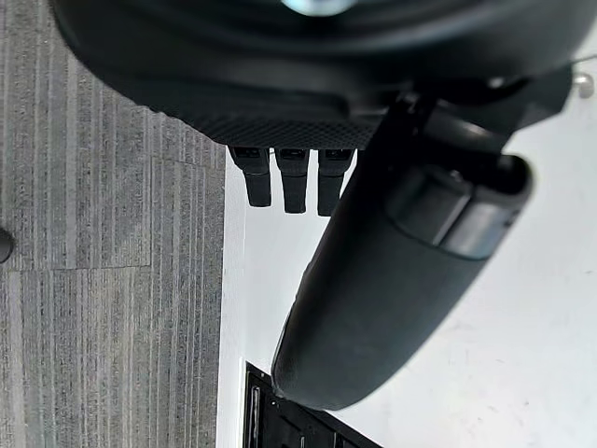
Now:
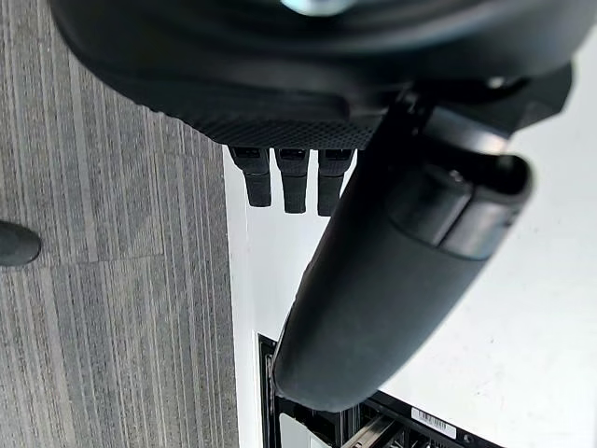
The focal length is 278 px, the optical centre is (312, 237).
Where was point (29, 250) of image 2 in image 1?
[1, 251]
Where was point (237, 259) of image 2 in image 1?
[230, 276]
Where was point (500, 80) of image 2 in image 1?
on the gripper
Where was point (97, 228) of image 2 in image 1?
[79, 232]
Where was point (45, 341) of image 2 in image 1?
[5, 353]
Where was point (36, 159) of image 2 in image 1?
[21, 153]
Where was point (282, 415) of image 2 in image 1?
out of view
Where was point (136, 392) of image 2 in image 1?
[103, 419]
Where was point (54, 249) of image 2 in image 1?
[28, 252]
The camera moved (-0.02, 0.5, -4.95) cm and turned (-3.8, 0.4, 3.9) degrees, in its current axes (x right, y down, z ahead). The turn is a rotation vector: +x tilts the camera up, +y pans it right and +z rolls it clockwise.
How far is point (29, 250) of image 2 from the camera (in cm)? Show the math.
Match in image 1: (1, 251)
Lens distortion: too large to triangulate
Depth by eye ≈ 45.3 cm
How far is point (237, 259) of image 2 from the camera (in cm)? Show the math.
Match in image 1: (230, 276)
Lens distortion: small
With the camera's turn undone = (230, 276) rotated by (3.8, -0.4, -3.9) degrees = (231, 263)
Parallax in x = 231 − 237 = -6 px, too small to triangulate
Depth by eye ≈ 69.2 cm
